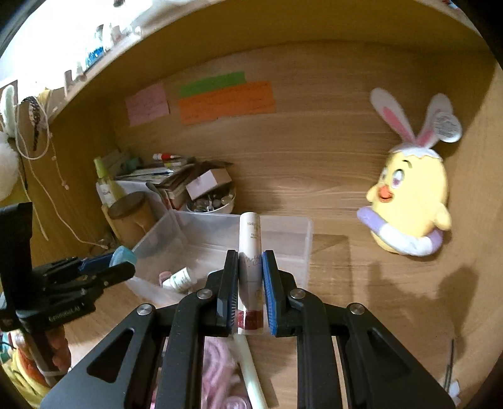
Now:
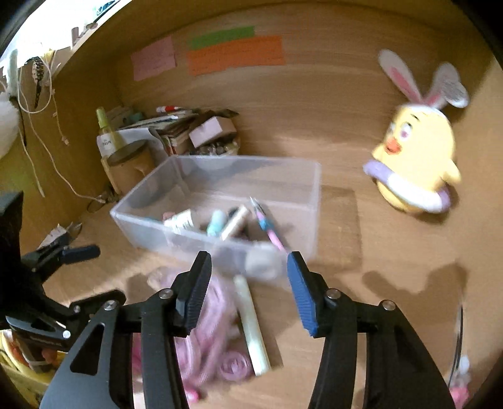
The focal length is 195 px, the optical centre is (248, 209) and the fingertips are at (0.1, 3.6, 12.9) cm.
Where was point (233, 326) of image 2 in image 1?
[233, 376]
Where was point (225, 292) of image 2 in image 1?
[226, 350]
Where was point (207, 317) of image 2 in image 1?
[211, 369]
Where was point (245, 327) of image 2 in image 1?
[244, 375]
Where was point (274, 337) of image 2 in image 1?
[271, 383]
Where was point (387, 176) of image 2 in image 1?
[379, 227]
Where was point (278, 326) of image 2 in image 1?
[273, 372]
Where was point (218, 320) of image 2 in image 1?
[220, 372]
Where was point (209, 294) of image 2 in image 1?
[212, 352]
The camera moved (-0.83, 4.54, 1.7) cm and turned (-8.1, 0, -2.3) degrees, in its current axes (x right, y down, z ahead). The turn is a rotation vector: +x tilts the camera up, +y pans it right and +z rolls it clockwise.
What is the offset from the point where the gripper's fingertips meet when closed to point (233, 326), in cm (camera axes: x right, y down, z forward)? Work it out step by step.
Same point in image 1: (233, 376)
Lens distortion: too large to triangulate
Estimated depth: about 16.7 cm
Right of the camera: about -1.5 cm
Down from the camera: about 11.6 cm
Offset = (right, down, depth) - fingertips = (-1.5, 11.6, 16.7) - (0.1, 3.6, 12.9) = (-1.6, 8.0, 3.8) cm
Would the fingertips close on that exact spot? no
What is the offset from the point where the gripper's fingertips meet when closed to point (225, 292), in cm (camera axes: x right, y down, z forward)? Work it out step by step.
Same point in image 1: (226, 350)
Lens distortion: too large to triangulate
Estimated depth: about 16.5 cm
Right of the camera: about -2.0 cm
Down from the camera: about 7.6 cm
Offset = (right, down, depth) - fingertips = (-2.0, 7.6, 16.5) - (0.1, 3.6, 12.9) = (-2.1, 4.0, 3.6) cm
Would the fingertips close on that exact spot? no
